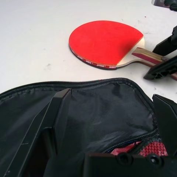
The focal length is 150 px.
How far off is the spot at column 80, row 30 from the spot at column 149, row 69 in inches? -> Approximately 7.6 in.
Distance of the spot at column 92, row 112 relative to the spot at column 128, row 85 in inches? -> Approximately 3.3 in.
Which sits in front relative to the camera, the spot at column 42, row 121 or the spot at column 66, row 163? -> The spot at column 42, row 121.
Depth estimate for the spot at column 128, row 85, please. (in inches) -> Approximately 10.0 in.
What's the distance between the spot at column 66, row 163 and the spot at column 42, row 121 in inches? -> Approximately 4.7 in.
